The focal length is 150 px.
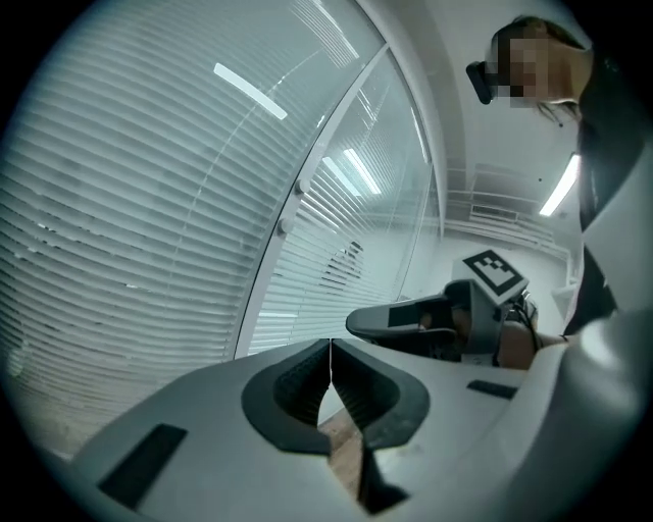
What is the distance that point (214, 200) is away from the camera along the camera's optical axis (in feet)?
0.793

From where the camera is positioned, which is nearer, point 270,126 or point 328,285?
point 270,126

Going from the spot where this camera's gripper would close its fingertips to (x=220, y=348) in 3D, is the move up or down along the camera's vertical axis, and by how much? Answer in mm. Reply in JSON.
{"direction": "down", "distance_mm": 159}

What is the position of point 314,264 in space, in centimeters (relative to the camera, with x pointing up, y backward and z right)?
(-1.0, -44.9, -3.8)

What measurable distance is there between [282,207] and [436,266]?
12.903ft

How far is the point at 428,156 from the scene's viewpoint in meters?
1.156

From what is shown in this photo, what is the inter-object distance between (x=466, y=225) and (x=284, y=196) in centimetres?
393.3

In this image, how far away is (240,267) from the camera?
31.0 cm

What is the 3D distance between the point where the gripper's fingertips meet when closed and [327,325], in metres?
0.495

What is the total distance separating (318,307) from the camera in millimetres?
507

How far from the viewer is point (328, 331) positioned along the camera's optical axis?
0.581 meters

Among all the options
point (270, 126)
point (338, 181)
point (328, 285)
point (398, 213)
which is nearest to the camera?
point (270, 126)

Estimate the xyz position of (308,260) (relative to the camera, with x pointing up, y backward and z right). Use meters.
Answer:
(0.002, -0.427, -0.053)

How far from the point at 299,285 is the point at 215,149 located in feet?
1.230

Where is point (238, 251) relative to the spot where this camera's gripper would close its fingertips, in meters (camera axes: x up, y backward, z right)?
(0.075, -0.190, -0.197)

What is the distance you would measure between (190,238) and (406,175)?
1.086m

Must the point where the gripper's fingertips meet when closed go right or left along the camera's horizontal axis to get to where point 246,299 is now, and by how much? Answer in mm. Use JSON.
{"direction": "left", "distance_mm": 191}

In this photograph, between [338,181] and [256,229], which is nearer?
[256,229]

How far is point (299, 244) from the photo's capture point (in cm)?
39.2

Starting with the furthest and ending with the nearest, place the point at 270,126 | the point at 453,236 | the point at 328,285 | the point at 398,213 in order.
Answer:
1. the point at 453,236
2. the point at 398,213
3. the point at 328,285
4. the point at 270,126

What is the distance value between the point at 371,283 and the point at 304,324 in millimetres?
427

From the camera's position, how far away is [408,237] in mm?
1058

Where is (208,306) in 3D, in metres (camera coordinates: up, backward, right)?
(-0.096, -0.272, -0.252)

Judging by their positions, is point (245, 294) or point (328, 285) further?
point (328, 285)

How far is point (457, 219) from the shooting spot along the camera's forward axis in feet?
9.213

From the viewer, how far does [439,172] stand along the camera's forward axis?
157.6cm

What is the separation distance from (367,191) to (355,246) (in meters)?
0.225
